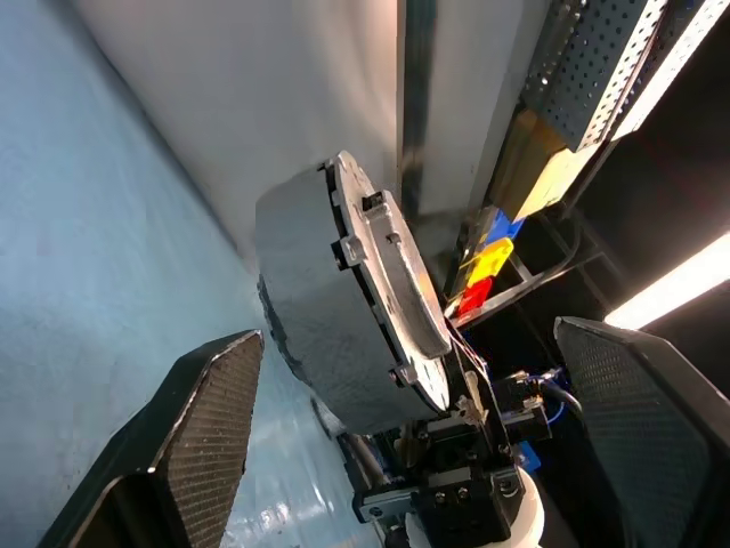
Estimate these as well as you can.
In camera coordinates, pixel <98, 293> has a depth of 24.1 centimeters.
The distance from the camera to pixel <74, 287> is 21.9 centimeters.
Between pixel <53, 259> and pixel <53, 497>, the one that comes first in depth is pixel <53, 497>.
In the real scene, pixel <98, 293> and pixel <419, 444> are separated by 18.8 centimeters, point to point.
